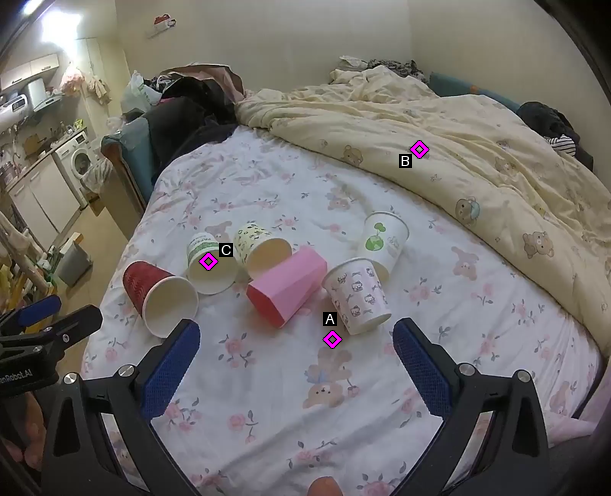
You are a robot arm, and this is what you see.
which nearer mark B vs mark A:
Mark A.
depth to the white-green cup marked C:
29.9 cm.
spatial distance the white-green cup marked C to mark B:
47.9 cm.
